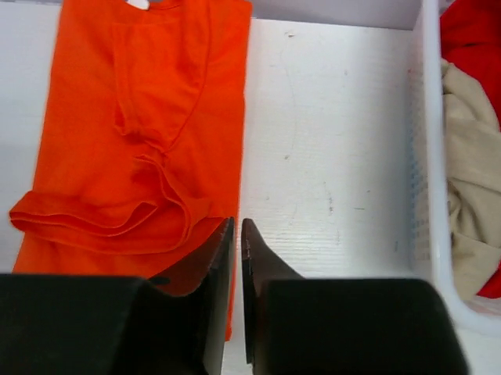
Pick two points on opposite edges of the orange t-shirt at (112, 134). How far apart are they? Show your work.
Real size ~ 21.5 cm
Edge pixels: (43, 130), (241, 143)
Apparent size = sqrt((241 - 43)**2 + (143 - 130)**2) = 198 px
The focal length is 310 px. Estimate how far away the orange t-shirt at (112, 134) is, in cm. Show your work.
Depth = focal length * real size / apparent size = 310 * 21.5 / 198 = 33.7 cm
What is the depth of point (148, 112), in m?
0.325
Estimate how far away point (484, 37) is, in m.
0.308
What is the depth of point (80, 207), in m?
0.293
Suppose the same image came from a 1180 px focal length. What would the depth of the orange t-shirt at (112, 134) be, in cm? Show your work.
Depth = focal length * real size / apparent size = 1180 * 21.5 / 198 = 128.1 cm
